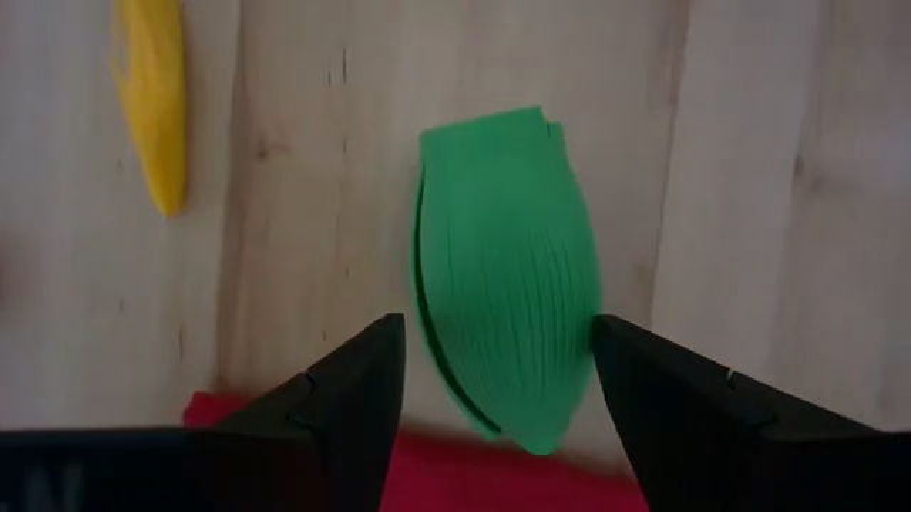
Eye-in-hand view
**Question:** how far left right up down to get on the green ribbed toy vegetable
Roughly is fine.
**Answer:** Right 0 cm, up 2 cm.

